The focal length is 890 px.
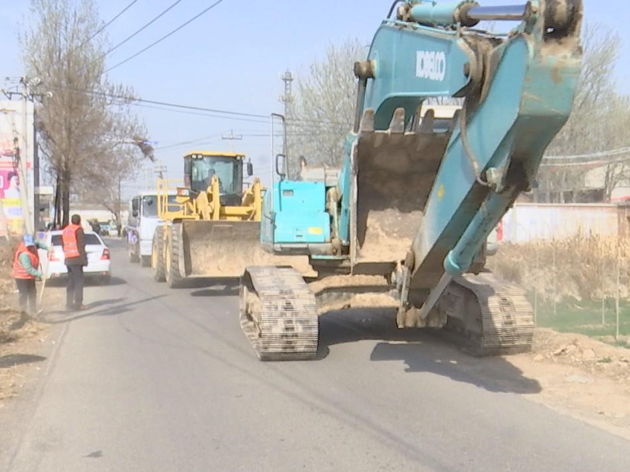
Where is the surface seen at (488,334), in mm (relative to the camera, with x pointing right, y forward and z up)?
(2034, 10375, -1158)

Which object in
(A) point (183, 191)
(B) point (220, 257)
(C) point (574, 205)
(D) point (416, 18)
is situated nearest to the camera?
(D) point (416, 18)

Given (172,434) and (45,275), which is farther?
(45,275)

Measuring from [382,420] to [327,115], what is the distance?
105 ft

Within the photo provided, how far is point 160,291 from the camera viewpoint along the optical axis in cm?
2104

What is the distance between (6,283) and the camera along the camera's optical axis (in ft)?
72.5

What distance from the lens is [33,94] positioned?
126 ft

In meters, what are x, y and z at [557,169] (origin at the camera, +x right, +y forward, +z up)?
(13.00, 47.67, 3.57)

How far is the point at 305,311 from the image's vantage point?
34.0 ft

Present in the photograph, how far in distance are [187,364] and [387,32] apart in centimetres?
456

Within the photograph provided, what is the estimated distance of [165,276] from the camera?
76.6ft

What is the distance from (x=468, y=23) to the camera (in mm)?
7671

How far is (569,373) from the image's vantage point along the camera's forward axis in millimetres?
9695

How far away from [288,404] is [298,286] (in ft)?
8.74

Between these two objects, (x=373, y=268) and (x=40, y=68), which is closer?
(x=373, y=268)

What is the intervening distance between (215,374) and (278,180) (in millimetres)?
2840

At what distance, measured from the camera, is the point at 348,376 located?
9585mm

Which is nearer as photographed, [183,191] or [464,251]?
[464,251]

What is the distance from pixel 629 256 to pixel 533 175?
1608cm

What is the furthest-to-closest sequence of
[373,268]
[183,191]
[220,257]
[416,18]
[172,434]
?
[183,191], [220,257], [373,268], [416,18], [172,434]

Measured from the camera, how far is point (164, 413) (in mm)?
7989

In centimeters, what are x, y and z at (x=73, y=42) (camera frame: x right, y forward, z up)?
(-1102, 4118, 883)

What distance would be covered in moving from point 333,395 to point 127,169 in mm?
42662
